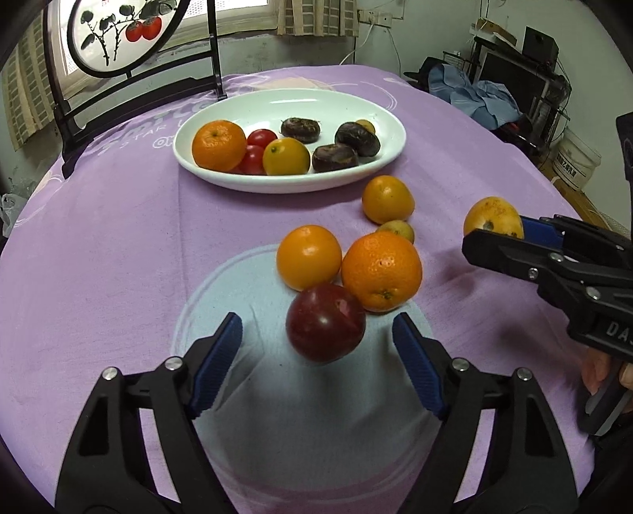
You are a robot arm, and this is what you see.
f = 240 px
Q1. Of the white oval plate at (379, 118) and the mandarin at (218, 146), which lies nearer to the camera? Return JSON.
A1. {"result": "mandarin"}

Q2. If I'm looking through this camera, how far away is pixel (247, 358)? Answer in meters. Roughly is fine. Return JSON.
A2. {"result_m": 0.12}

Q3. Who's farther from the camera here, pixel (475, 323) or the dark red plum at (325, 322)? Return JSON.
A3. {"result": "pixel (475, 323)"}

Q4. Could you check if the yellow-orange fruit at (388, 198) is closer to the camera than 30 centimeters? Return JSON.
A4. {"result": true}

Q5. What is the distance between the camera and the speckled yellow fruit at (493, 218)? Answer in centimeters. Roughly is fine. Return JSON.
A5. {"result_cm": 10}

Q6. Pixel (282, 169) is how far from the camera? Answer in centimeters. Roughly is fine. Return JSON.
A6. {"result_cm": 17}

